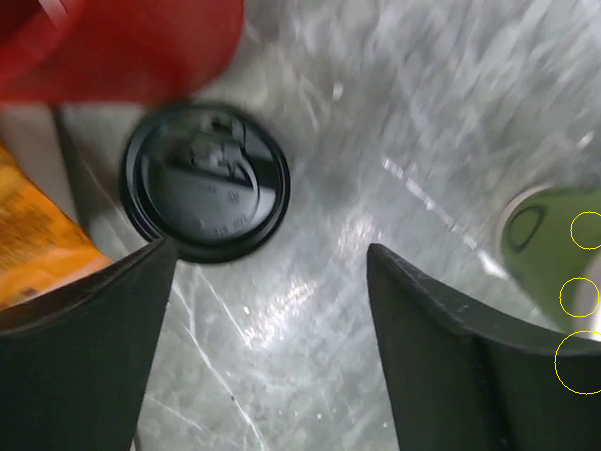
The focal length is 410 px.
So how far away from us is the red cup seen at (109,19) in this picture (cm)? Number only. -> 10
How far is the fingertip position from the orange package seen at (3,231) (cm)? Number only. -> 13
